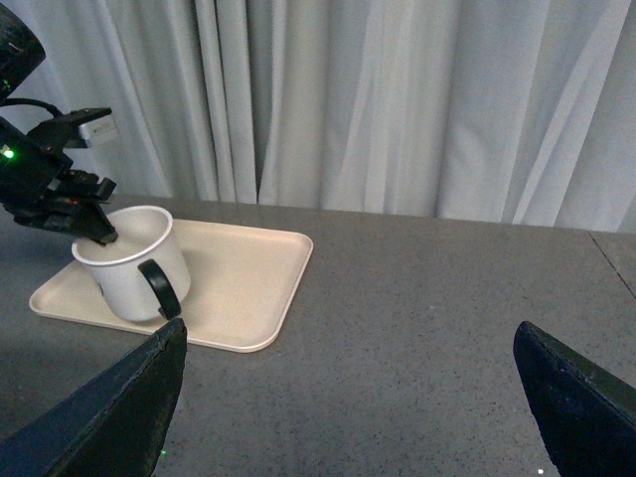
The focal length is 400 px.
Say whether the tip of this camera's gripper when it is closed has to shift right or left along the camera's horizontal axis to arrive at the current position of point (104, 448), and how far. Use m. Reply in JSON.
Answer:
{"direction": "left", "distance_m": 0.044}

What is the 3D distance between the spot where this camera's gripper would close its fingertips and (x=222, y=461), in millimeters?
275

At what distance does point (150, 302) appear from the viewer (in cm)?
41.1

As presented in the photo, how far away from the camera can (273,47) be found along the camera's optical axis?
21.15 inches

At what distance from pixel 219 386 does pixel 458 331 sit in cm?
25.7

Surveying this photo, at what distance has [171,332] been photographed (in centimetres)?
9.0

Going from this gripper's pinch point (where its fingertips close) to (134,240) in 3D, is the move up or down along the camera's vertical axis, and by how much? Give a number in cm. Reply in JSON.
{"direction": "up", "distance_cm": 2.5}

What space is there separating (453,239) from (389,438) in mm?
344

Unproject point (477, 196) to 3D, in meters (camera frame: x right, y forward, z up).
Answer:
(0.242, 0.600, 0.072)

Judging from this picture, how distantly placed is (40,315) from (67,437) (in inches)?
19.36

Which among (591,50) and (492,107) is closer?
(591,50)

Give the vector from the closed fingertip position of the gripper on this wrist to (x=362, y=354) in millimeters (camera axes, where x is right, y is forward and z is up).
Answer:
(37, 306, -92)

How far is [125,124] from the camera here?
0.66 m

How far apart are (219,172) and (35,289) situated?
0.31 metres

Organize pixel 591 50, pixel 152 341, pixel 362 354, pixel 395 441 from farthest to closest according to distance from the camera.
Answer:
pixel 591 50
pixel 362 354
pixel 395 441
pixel 152 341

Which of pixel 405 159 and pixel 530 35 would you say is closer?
pixel 530 35

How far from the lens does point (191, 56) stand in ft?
1.84

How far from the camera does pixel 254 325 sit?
1.449 feet

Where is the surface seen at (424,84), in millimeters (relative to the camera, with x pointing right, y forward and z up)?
(149, 552, 222)

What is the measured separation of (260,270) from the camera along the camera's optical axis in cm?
53.0

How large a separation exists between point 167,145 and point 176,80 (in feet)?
0.40

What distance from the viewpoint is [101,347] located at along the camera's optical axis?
417 millimetres

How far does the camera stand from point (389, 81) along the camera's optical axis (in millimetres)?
530

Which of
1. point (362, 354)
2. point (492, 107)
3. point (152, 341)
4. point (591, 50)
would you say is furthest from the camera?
point (492, 107)

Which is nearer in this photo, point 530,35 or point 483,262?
point 530,35

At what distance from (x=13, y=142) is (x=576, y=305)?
0.60m

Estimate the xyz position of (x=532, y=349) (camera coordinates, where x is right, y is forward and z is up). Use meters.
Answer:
(0.050, 0.092, -0.025)
